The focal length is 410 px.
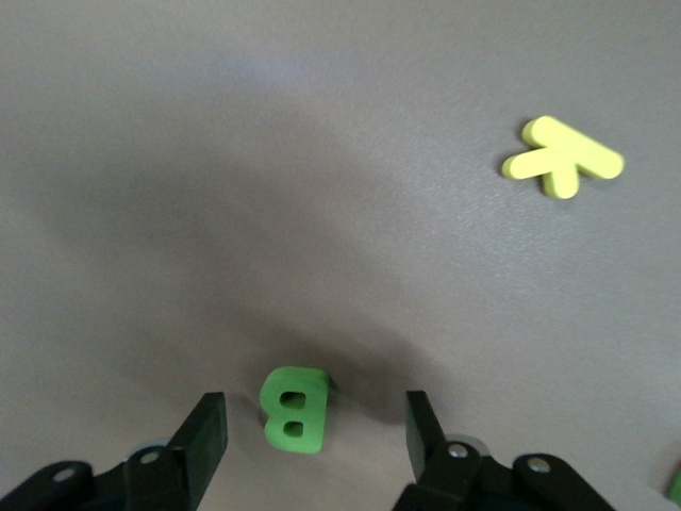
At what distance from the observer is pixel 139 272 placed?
0.501 ft

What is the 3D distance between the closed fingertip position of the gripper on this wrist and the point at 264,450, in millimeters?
28

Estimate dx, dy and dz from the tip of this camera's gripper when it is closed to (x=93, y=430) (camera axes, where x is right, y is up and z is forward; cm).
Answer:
(-9.0, -1.0, 0.0)

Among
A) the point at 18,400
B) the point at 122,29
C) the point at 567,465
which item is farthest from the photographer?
the point at 18,400

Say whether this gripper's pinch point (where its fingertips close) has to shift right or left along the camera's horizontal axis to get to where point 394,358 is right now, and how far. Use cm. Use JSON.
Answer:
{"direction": "right", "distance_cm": 3.0}

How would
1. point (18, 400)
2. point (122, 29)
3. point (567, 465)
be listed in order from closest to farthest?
point (567, 465)
point (122, 29)
point (18, 400)

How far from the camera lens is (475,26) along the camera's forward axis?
13.7 centimetres

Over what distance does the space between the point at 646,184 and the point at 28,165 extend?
0.221 m

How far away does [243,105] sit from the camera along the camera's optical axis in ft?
0.466

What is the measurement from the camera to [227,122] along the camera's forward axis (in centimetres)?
14.3

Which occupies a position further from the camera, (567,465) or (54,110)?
(54,110)

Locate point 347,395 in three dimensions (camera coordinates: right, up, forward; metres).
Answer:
(0.002, -0.054, 0.160)

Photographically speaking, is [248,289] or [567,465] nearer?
[567,465]

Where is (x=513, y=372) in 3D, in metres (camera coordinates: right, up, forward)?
(0.066, -0.044, 0.158)

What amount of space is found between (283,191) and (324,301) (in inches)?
1.70

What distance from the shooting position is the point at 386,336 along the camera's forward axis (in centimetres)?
15.6

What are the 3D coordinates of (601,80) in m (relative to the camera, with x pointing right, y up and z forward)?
(0.089, 0.061, 0.140)

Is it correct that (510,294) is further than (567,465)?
Yes

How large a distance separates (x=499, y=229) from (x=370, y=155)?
0.053m

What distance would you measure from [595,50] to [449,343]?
11.4cm

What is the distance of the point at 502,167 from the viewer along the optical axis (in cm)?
14.2

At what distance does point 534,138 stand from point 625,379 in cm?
10.0

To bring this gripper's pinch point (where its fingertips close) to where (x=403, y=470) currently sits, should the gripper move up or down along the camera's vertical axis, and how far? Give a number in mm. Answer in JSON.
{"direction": "down", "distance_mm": 26}

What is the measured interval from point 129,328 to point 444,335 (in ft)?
0.393

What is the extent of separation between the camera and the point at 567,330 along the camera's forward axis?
0.155m

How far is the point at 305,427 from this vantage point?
15.5 centimetres

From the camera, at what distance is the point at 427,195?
0.481 feet
